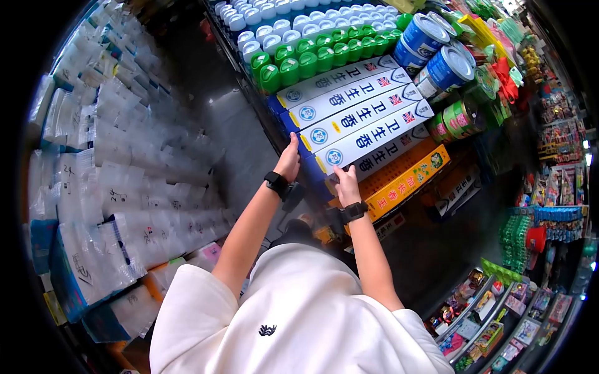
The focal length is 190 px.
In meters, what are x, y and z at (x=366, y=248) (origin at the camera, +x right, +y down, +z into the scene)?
(0.115, 0.130, 0.393)

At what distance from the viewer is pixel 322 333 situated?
171 mm

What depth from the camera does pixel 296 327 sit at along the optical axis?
168mm

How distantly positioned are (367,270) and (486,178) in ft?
3.601

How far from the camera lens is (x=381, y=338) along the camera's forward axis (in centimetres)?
17.6

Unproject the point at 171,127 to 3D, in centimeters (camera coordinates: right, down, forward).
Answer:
(-86.7, -37.5, 89.1)

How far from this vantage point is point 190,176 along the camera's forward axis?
84.0 cm

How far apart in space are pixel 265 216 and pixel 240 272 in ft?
0.416

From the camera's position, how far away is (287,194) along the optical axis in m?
0.420

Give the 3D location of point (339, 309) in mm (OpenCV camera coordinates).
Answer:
(36, 170, 231)

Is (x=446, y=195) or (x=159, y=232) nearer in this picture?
(x=159, y=232)

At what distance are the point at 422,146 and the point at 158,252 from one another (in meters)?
0.953

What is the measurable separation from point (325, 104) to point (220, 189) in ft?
3.625

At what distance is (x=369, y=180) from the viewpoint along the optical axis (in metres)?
0.611

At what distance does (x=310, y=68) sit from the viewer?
49.5 cm

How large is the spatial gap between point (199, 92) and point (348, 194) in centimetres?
167.0

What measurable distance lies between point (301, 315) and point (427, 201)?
82.6 centimetres

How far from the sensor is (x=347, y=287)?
1.261 ft

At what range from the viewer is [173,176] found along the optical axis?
26.49 inches
